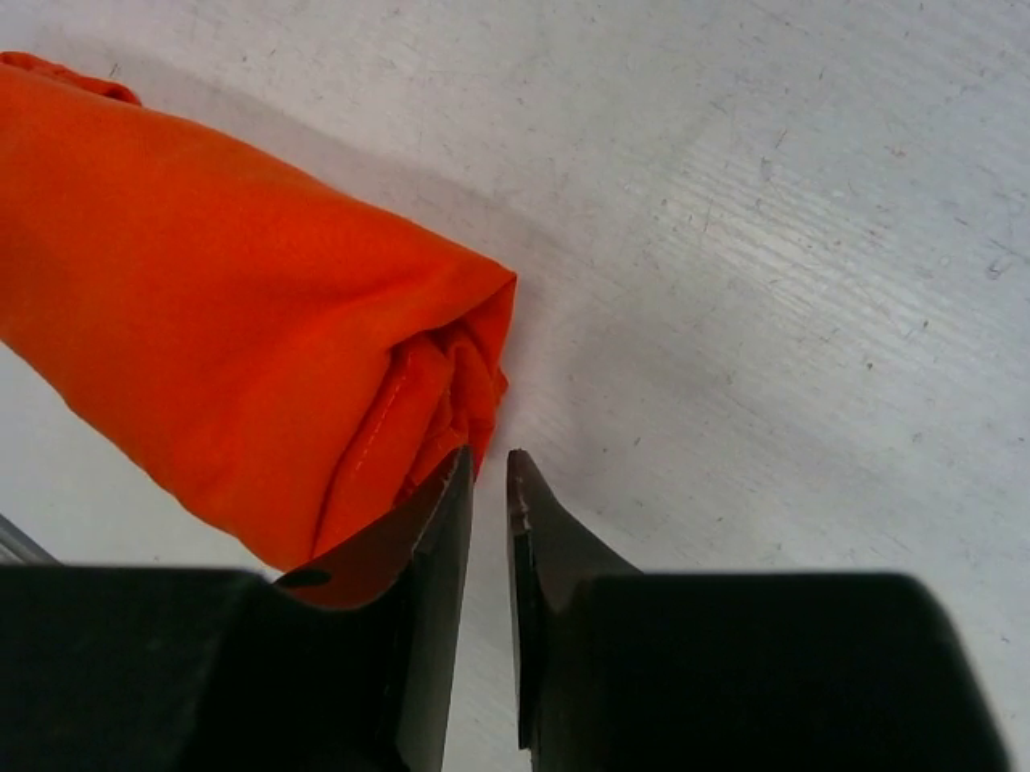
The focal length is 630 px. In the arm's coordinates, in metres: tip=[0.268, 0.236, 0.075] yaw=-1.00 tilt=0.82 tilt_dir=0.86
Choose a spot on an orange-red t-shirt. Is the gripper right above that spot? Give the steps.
Orange-red t-shirt: pixel (210, 354)
Where the gripper would land: (550, 427)
Gap right in the image ≈ -0.081 m
Gap up in the image ≈ 0.024 m
Image right, in the arm's axes = (cos(yaw), sin(yaw)) = (cos(-1.00), sin(-1.00)) = (0.540, -0.841)
Image up, in the arm's axes = (-sin(yaw), cos(yaw)) = (0.841, 0.540)
Move = gap right * image right + gap up * image up = -0.081 * (0.540, -0.841) + 0.024 * (0.841, 0.540) = (-0.024, 0.081) m
Goal = tip + move = (0.268, 0.236) + (-0.024, 0.081) = (0.244, 0.317) m
Length of the move = sqrt((-0.024)^2 + 0.081^2) = 0.084 m
Lined up (within 0.02 m)? 0.084 >= 0.02, so no
